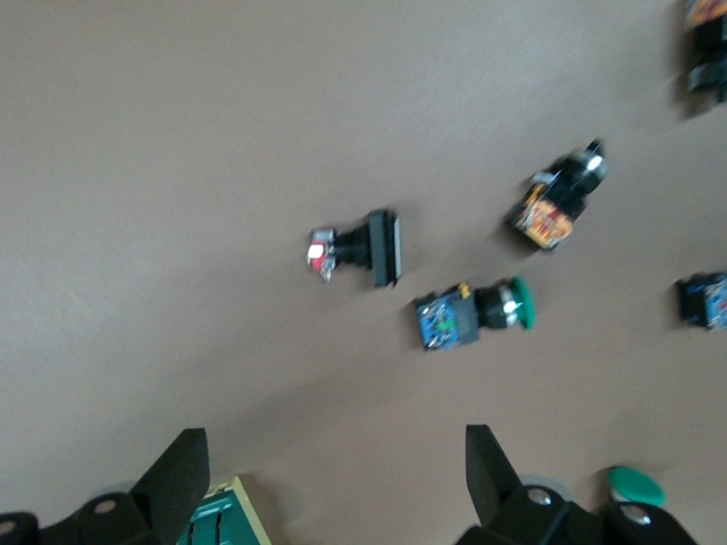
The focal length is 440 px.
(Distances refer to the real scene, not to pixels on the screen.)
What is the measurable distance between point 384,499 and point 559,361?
0.577 ft

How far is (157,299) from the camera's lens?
31.6 cm

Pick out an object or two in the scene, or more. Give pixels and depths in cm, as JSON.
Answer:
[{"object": "switch", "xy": [227, 521], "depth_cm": 31.4}]

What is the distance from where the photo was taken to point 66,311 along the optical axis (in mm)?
316

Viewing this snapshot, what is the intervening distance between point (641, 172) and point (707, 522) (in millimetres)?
298

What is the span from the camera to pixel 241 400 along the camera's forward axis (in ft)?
1.090

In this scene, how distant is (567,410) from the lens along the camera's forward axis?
0.341 meters

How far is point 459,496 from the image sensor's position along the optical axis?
0.353 metres

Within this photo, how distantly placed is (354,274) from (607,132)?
0.202 meters

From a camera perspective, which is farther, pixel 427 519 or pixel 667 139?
pixel 427 519

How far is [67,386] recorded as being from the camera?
12.86 inches

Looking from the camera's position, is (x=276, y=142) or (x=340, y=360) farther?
(x=340, y=360)

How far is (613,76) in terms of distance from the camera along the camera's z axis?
296 millimetres

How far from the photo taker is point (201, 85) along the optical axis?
29.1 cm

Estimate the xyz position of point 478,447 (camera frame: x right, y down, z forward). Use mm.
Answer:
(34, 52, 132)

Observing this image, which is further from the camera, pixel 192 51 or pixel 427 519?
pixel 427 519

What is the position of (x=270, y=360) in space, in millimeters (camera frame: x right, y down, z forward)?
(-71, 64, 327)

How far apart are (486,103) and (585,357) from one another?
0.661 ft
